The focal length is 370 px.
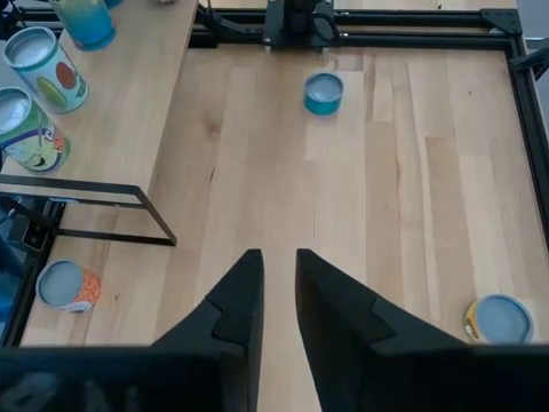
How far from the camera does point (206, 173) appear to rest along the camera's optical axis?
59.2 cm

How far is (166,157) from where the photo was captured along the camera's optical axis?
603 millimetres

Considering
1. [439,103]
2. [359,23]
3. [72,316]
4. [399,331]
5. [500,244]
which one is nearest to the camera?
[399,331]

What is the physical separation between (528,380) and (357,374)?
31 mm

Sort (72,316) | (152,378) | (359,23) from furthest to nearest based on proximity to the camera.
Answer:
(359,23) → (72,316) → (152,378)

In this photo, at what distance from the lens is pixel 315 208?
0.567 metres

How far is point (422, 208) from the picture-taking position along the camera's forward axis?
568mm

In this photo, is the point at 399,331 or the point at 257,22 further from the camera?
the point at 257,22

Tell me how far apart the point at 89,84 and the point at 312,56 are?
398 millimetres

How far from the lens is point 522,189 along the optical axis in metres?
0.580

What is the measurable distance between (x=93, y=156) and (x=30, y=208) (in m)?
0.155

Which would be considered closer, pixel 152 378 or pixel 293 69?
pixel 152 378

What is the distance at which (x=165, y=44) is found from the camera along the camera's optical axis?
0.510 m

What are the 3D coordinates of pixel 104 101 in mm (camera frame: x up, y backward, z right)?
(139, -470, -226)

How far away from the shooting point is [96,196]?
0.387 meters

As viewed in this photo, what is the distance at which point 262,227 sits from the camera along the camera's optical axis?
21.84 inches

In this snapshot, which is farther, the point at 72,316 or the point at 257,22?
the point at 257,22

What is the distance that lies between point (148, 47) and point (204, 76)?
0.571 ft

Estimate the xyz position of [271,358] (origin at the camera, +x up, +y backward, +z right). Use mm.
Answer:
(-198, -481, -5)

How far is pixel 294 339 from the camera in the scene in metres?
0.491

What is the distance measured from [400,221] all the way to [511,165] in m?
0.198

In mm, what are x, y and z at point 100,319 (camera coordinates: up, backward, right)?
(-160, -497, -245)

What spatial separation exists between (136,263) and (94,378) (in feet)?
1.760
